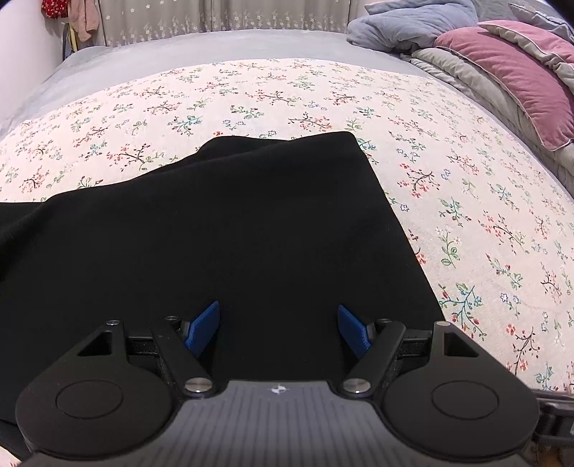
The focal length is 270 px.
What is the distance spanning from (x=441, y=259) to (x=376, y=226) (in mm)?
63

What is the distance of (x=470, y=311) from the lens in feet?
0.519

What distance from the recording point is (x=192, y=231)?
18.1 centimetres

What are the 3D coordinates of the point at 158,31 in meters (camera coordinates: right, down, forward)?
(-0.924, -1.653, 1.416)

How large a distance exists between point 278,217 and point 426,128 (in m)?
0.304

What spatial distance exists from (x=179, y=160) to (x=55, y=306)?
178 millimetres

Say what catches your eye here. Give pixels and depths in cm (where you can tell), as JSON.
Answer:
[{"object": "flowered bedsheet", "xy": [466, 200], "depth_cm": 23.4}, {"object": "grey curtain", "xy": [215, 14]}]

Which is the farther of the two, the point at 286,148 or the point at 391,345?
the point at 286,148

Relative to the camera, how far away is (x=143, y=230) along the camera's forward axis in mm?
178

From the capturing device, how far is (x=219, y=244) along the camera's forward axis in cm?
17.8

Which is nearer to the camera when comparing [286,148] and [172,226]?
[172,226]

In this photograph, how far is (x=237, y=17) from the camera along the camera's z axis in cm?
151.1

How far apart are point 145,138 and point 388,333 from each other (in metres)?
0.313

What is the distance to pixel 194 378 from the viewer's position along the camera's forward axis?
6.3cm

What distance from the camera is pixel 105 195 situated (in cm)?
18.8

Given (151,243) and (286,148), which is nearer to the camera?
(151,243)

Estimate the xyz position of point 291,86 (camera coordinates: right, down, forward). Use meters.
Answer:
(0.021, -0.257, 0.378)

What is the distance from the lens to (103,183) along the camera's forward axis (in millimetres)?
224
